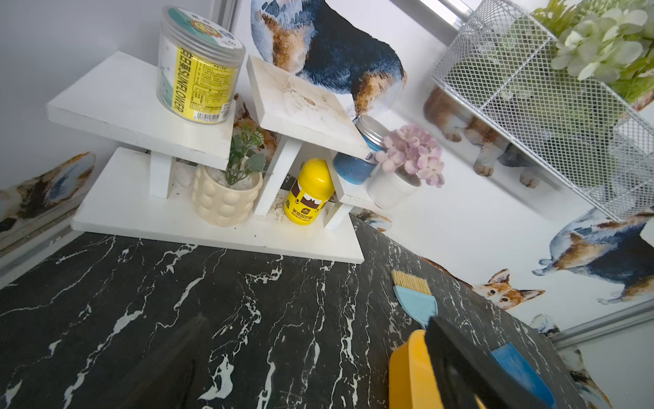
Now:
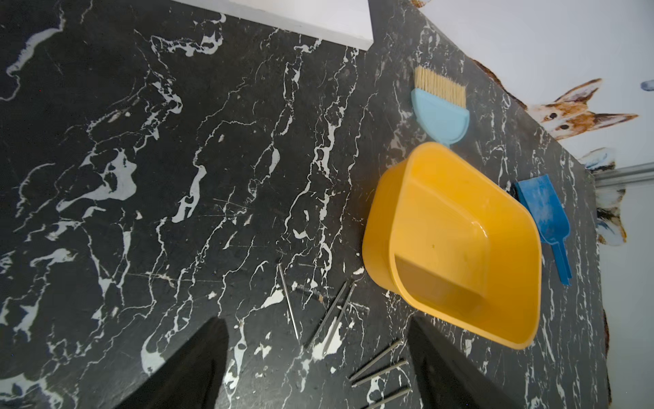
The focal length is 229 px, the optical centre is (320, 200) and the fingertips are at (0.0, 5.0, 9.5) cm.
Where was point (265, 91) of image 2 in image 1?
[307, 299]
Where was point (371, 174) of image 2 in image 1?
[381, 356]
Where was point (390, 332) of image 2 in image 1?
out of view
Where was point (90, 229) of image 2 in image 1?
out of view
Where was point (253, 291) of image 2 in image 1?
out of view
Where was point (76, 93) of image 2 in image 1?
[205, 317]
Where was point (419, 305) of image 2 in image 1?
out of view
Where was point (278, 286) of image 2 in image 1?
out of view
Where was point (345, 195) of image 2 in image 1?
[368, 379]
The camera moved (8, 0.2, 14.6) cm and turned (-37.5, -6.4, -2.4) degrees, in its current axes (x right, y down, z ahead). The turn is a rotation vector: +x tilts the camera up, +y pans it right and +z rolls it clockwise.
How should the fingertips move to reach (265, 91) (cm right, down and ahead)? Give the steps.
In image 1: (307, 299)
Lens distortion: small
With the camera's turn undone = (307, 299) rotated by (37.5, 6.4, 2.4) degrees = (333, 142)
Disparity in x = 333 - 265 = 68 px
Pixels from centre = 333 - 320 = 13 px
Depth = (focal length * move right - pixels from centre * move ahead) / disparity = (229 * 8 - 13 * 14.6) / 68 = (1832 - 189.8) / 68 = 1642.2 / 68 = 24.2 cm
Right of the camera: about -5.7 cm
Down from the camera: about -10.7 cm
Offset = (right, down, depth) - fingertips = (-5.7, -10.7, 24.2) - (0.0, 5.0, 9.5) = (-5.7, -15.7, 14.7) cm
Between the fingers? no
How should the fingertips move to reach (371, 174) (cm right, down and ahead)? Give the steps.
In image 1: (381, 356)
Lens distortion: small, but non-square pixels can throw off triangulation
Depth by eye: about 28.4 cm
Right of the camera: about 6.3 cm
Down from the camera: about -3.0 cm
Offset = (right, down, depth) - fingertips = (6.3, -3.0, 28.4) - (0.0, 5.0, 9.5) = (6.3, -8.0, 18.9) cm
Between the fingers? no
